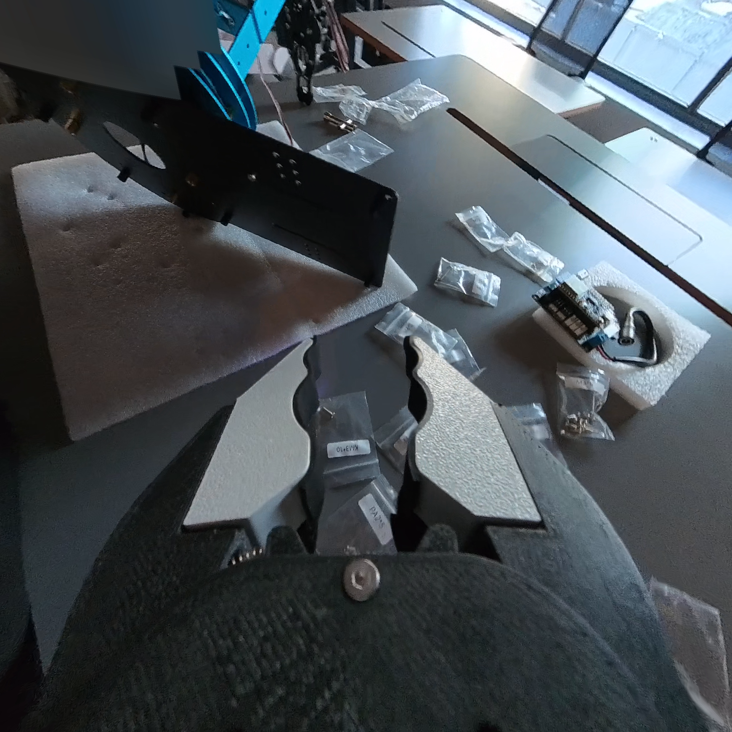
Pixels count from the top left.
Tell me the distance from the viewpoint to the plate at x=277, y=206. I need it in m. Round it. 0.22 m.
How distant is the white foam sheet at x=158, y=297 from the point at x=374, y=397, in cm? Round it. 20 cm.
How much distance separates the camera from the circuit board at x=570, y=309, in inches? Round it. 11 in.
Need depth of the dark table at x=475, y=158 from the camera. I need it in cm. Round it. 41 cm.
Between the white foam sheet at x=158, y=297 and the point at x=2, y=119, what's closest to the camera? The white foam sheet at x=158, y=297.
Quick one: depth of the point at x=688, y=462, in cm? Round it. 24 cm.
